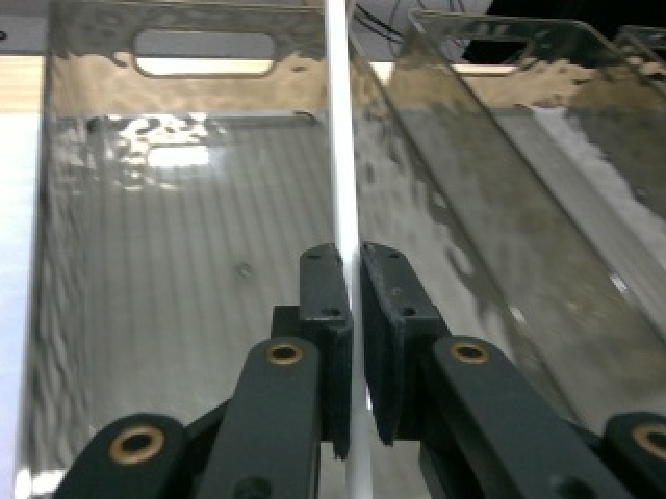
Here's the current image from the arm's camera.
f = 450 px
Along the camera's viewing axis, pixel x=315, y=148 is 11.9 inches out.
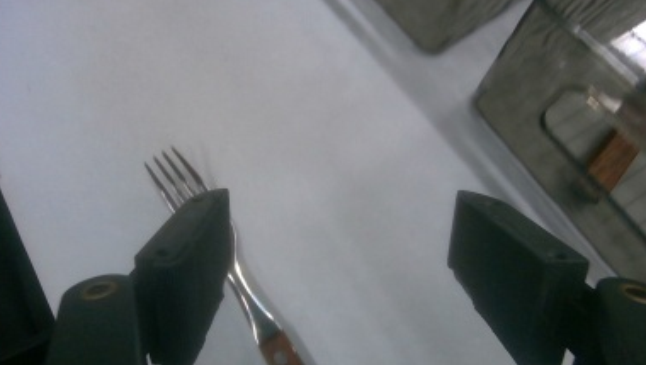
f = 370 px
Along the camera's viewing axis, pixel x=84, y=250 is 7.5 inches out.
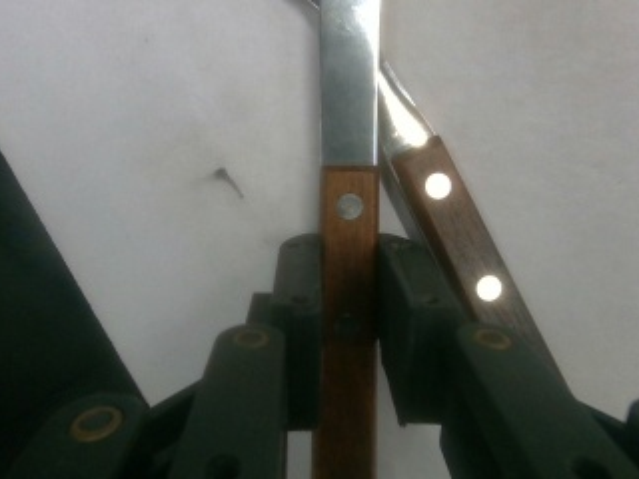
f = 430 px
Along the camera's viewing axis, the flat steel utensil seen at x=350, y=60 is 3.6 inches out.
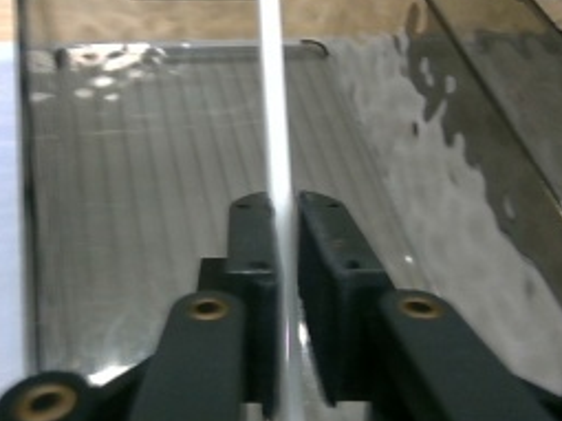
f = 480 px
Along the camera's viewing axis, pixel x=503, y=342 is 7.1 inches out.
